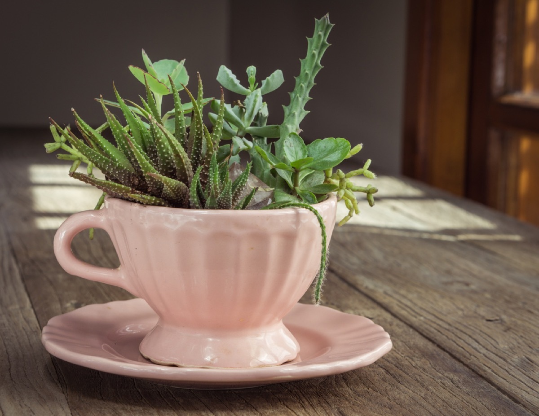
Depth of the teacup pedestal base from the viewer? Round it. 0.47 m
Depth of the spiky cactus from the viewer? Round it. 0.48 m
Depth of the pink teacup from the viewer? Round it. 0.45 m
